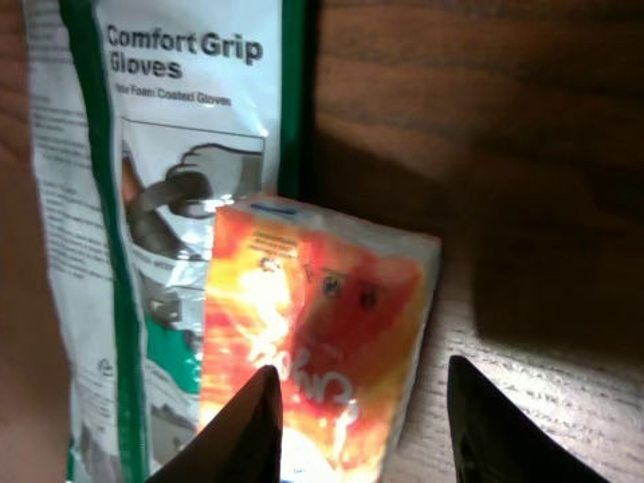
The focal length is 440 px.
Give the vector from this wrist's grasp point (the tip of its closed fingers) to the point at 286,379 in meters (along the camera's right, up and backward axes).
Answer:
(-0.015, 0.003, -0.006)

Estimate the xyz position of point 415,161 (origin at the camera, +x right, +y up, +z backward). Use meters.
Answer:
(0.023, 0.019, -0.103)

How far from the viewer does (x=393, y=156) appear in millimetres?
106

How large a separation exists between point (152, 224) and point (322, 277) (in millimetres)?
69

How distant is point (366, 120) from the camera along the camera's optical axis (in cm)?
10.8

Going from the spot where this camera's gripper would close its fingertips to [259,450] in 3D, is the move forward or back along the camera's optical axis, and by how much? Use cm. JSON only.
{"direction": "back", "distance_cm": 1.7}

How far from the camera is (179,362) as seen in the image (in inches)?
5.78

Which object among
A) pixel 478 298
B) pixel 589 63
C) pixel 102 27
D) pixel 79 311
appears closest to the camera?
pixel 589 63

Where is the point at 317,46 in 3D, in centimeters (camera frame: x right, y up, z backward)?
(-0.1, 5.0, -11.1)

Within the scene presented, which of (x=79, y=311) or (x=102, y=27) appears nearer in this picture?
(x=102, y=27)

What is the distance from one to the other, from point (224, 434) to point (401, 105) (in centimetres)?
7.8

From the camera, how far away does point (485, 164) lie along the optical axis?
94mm

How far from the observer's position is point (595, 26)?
3.04 inches

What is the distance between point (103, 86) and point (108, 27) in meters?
0.017

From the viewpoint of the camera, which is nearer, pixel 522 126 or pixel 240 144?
pixel 522 126

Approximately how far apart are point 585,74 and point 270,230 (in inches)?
2.79

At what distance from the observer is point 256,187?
0.119 metres

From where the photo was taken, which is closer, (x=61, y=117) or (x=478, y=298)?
(x=478, y=298)

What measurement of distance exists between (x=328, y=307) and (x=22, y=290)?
0.226 m

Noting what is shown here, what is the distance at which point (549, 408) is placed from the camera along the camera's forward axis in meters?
0.098

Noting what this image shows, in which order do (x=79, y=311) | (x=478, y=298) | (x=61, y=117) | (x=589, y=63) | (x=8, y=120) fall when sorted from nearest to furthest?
1. (x=589, y=63)
2. (x=478, y=298)
3. (x=61, y=117)
4. (x=79, y=311)
5. (x=8, y=120)

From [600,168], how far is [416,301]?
0.045 m

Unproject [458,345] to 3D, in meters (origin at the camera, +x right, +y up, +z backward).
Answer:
(0.035, -0.026, -0.108)

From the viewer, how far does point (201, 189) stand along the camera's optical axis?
0.124 m

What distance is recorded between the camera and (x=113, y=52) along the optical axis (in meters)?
0.130

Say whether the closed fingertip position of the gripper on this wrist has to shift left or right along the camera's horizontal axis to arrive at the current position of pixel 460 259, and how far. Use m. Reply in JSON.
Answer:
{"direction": "right", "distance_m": 0.026}

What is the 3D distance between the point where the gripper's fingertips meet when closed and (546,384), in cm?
4.6
